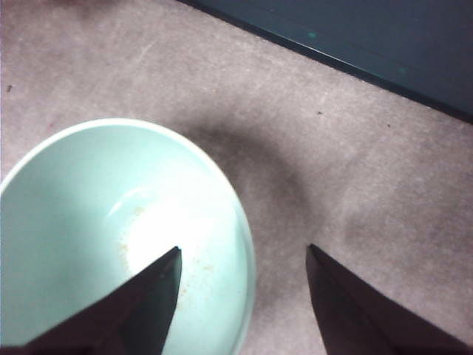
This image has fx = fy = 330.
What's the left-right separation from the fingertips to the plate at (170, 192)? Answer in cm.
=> It comes to 3.8 centimeters left.
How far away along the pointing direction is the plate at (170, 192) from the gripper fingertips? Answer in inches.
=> The plate at (170, 192) is 2.2 inches ahead.
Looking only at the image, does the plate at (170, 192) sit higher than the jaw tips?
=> Yes.
